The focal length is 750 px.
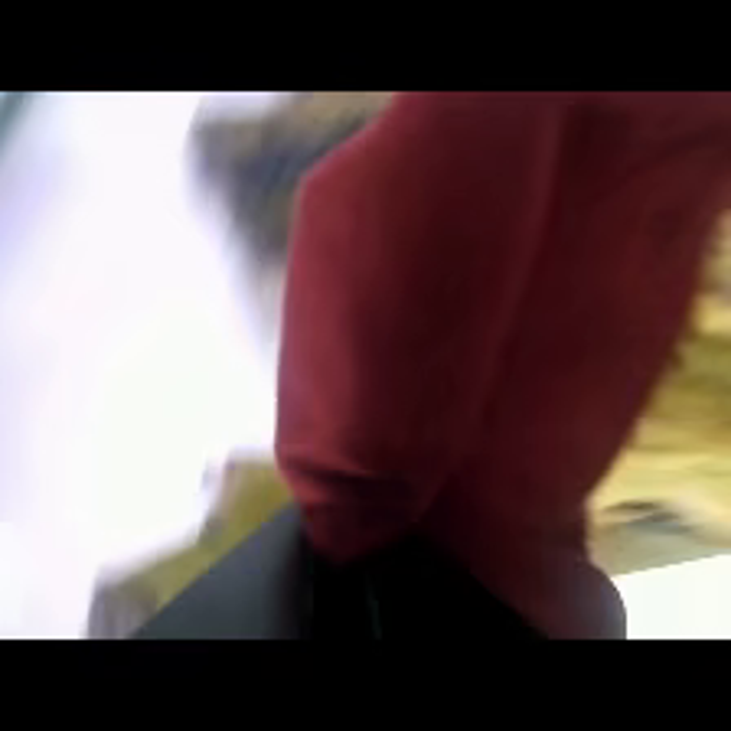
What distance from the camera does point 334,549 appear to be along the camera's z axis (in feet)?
0.437

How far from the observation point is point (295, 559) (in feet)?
0.409

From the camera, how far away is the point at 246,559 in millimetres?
123
